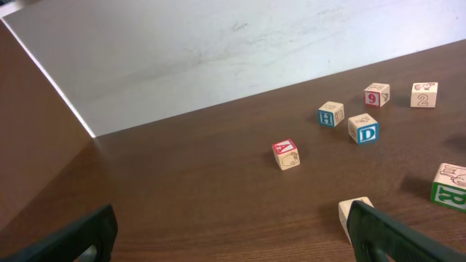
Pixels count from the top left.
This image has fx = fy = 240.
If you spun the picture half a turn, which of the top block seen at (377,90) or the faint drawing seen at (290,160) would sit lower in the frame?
the top block
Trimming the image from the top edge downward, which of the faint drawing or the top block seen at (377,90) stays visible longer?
the faint drawing
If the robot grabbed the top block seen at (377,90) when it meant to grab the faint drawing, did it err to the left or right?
right
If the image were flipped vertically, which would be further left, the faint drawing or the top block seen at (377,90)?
the faint drawing
